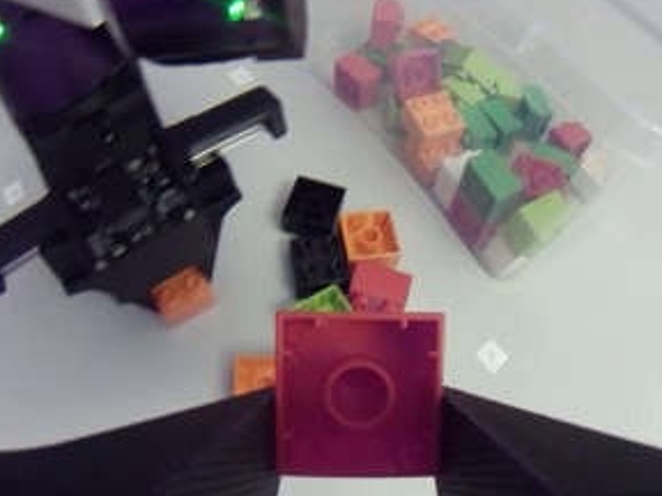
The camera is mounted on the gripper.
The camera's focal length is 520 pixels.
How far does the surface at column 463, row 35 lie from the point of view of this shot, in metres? The camera is 0.229 m from the surface at column 463, row 35.
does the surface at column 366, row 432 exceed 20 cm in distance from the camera no
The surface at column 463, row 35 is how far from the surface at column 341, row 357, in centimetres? Approximately 18.9 cm.
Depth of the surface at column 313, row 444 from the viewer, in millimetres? Maybe 96 mm.
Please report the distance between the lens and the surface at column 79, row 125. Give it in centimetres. Roughly 17.9 cm from the viewpoint.
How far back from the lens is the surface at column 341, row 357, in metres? It's roughly 0.099 m from the lens.
